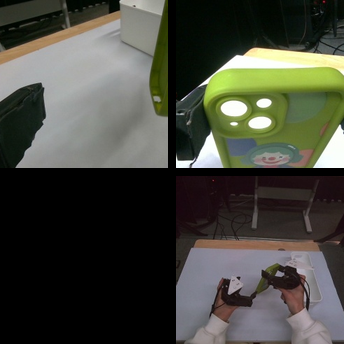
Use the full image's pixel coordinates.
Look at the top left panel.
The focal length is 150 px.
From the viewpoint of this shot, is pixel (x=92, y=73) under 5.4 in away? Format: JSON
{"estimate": false}

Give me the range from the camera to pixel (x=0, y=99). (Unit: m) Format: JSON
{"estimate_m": 0.287}

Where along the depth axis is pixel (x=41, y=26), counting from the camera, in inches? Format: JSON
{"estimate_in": 79.8}

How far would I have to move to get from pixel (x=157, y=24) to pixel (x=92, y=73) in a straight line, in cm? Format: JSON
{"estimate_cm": 15.4}

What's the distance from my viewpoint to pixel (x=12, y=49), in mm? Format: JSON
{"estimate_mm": 453}

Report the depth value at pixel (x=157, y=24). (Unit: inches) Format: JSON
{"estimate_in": 10.6}

